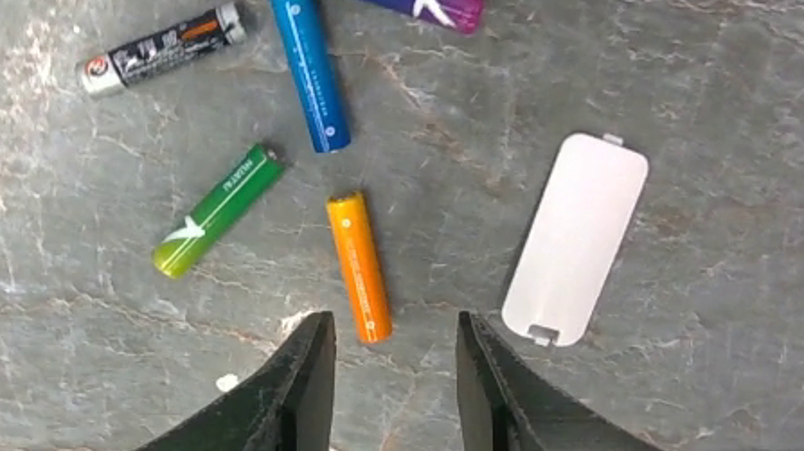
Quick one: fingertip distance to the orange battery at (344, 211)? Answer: Around 0.050 m, I'd say.
